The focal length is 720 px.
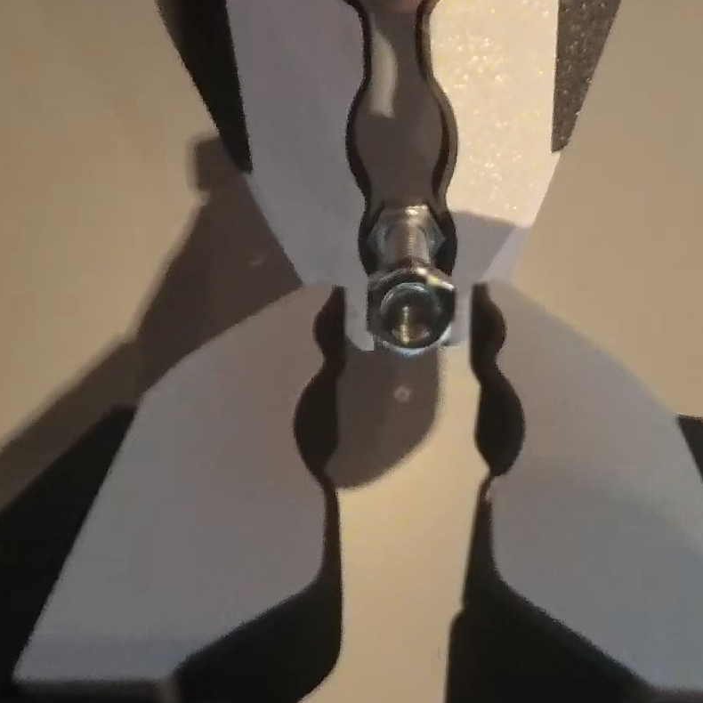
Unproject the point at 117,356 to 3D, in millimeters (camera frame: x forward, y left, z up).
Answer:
(283, 87, -2)

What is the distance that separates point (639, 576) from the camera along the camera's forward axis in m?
0.070

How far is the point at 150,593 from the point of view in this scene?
7.2cm

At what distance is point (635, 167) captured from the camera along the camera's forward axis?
273mm

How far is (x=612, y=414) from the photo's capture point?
0.092 m

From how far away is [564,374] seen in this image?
0.327 ft

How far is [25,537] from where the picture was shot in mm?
79

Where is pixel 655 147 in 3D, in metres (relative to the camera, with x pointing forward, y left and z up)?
(0.271, -0.121, 0.080)

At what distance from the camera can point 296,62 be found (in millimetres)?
146

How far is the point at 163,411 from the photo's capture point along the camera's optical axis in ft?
0.313

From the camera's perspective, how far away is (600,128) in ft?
0.884

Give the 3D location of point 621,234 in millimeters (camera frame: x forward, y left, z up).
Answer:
(278, -110, 47)
